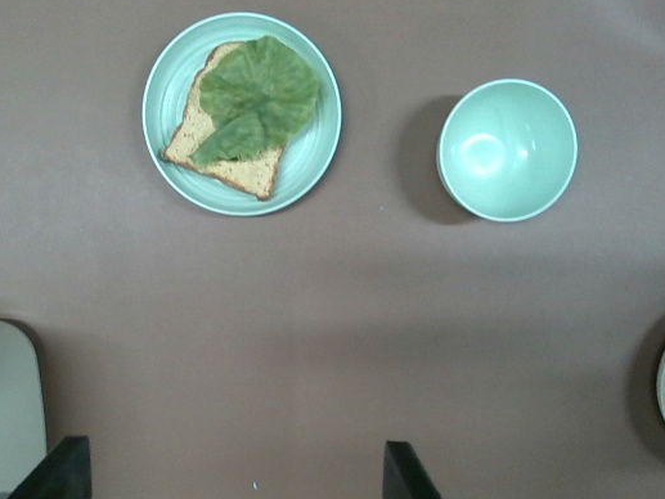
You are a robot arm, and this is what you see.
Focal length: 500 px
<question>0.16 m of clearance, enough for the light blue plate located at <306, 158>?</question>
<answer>nope</answer>
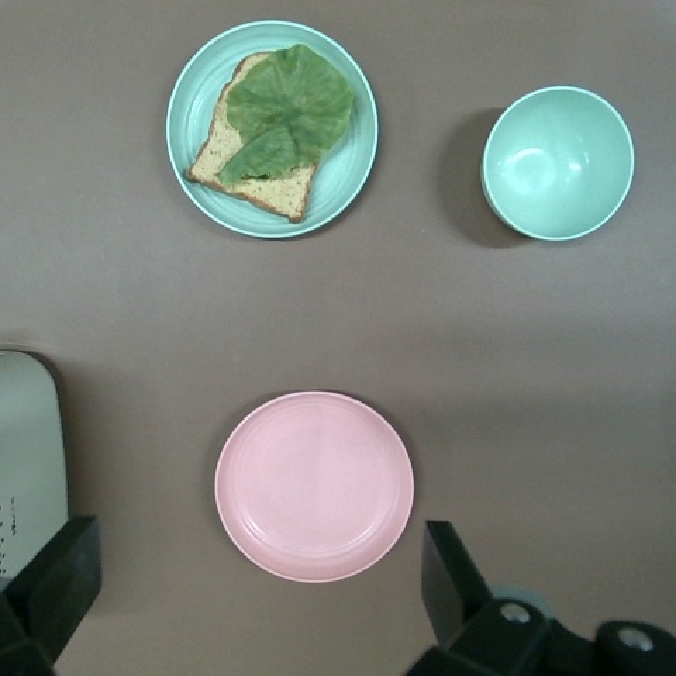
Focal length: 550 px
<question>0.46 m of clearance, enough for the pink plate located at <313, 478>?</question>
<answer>yep</answer>
